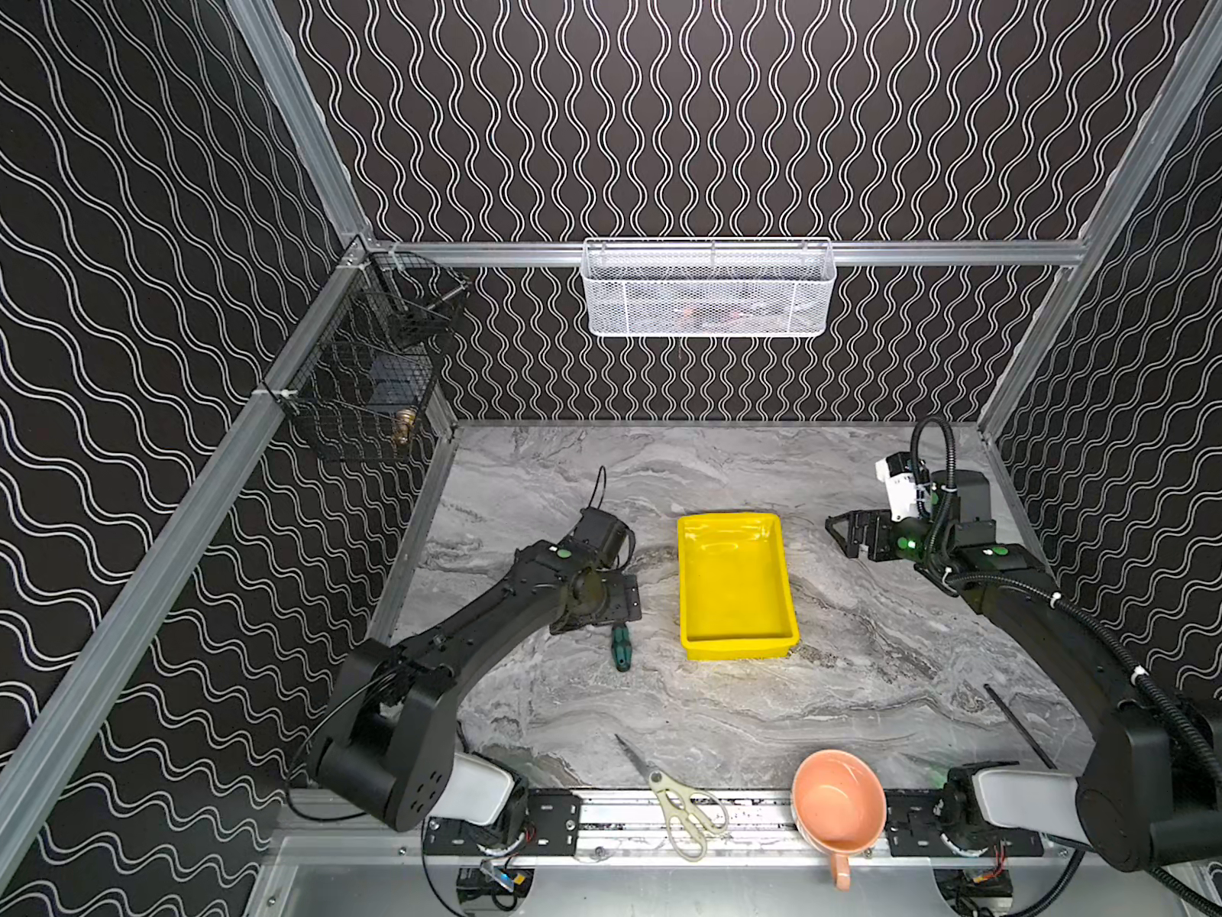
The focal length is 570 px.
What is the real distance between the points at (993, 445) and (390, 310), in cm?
124.7
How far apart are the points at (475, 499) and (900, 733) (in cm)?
84.4
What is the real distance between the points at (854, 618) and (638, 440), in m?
0.558
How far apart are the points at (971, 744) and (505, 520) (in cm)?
85.4
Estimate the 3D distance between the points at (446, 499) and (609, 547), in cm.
54.1
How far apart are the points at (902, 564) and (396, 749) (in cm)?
84.4
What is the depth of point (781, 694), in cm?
87.3
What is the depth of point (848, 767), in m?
0.779
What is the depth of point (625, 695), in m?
0.868
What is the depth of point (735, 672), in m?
0.894
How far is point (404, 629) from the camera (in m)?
0.934
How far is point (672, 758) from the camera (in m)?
0.816
